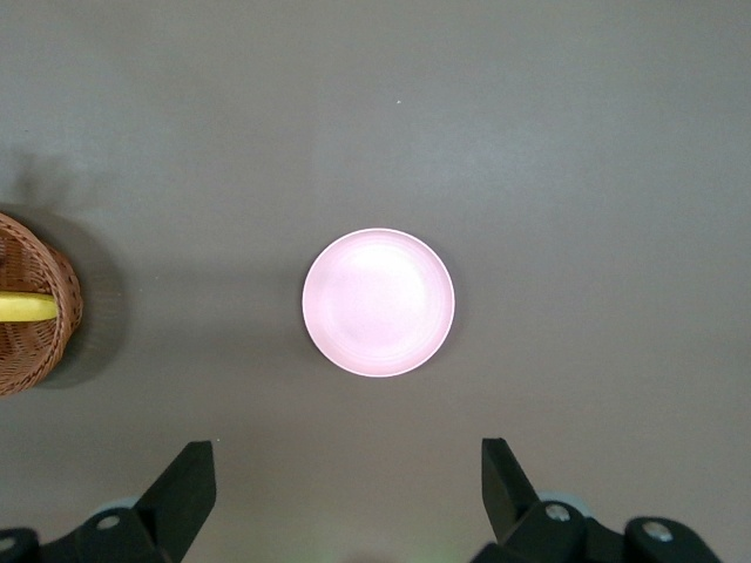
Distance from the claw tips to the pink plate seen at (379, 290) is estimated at 43.8 cm.
